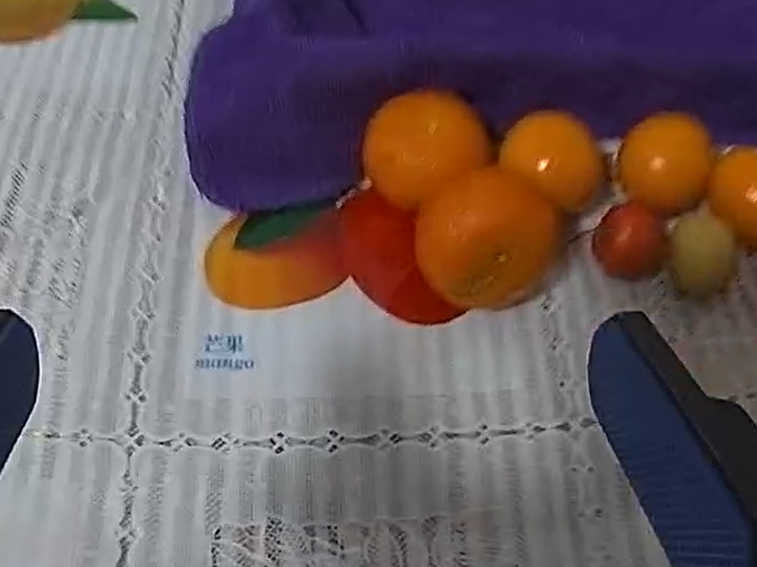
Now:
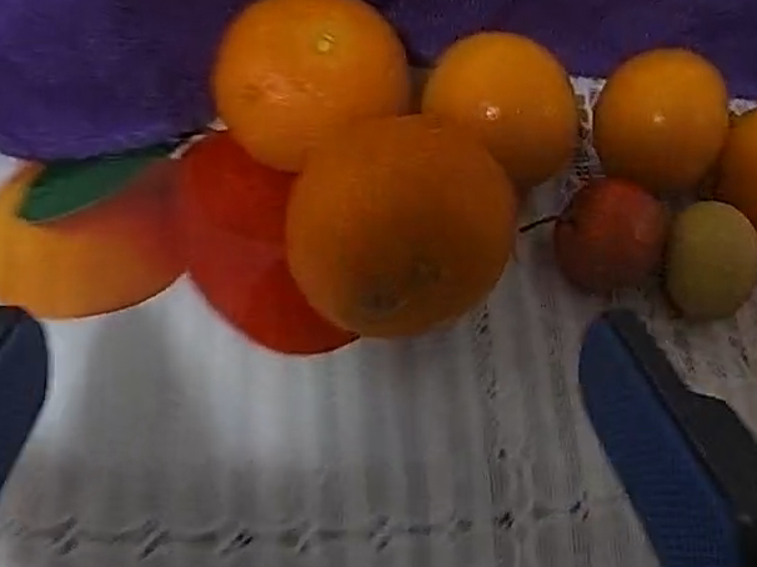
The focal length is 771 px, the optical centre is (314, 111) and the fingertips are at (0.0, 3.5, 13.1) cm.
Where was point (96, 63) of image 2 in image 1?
[283, 146]
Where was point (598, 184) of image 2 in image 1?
[620, 208]
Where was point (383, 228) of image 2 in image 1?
[474, 244]
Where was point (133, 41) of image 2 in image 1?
[306, 131]
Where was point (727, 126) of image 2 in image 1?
[709, 166]
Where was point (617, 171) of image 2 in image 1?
[633, 199]
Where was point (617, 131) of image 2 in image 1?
[631, 173]
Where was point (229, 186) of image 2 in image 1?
[375, 221]
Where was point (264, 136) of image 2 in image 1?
[396, 188]
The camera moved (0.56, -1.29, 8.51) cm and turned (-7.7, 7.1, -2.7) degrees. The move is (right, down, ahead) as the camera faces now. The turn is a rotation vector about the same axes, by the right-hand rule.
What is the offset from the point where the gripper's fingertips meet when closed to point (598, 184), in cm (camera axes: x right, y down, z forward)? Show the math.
Same point in image 1: (620, 208)
Lens distortion: too large to triangulate
Estimated depth ≈ 15.0 cm
Right of the camera ≈ 5.8 cm
Down from the camera ≈ 1.5 cm
Offset = (right, down, depth) - fingertips = (5.8, 1.5, 15.0) - (0.0, 3.5, 13.1) = (5.8, -2.0, 1.9) cm
Between the fingers? no
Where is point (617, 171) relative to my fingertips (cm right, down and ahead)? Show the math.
Same point in image 1: (633, 199)
Lens distortion: too large to triangulate
Estimated depth ≈ 15.8 cm
Right of the camera ≈ 6.6 cm
Down from the camera ≈ 1.3 cm
Offset = (right, down, depth) - fingertips = (6.6, 1.3, 15.8) - (0.0, 3.5, 13.1) = (6.6, -2.2, 2.7) cm
Between the fingers? no
